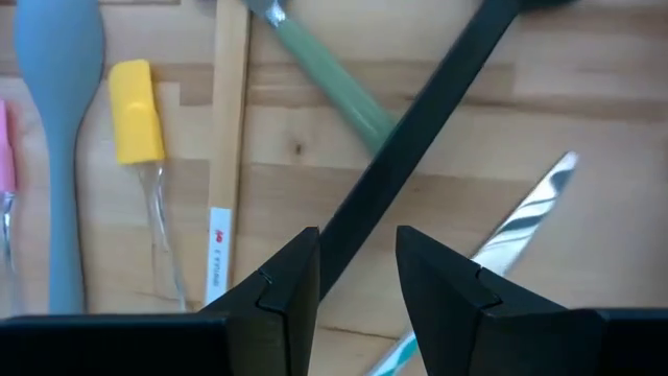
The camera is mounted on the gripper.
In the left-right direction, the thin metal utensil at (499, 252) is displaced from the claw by 8 cm right.
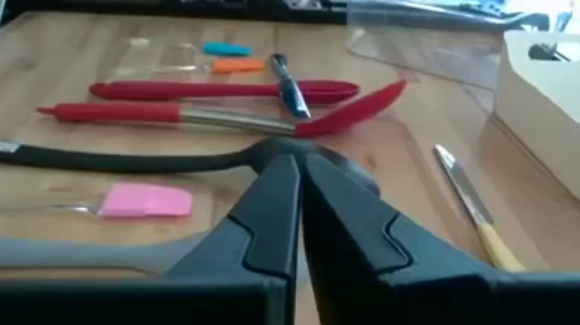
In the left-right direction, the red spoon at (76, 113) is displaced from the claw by 18 cm left.
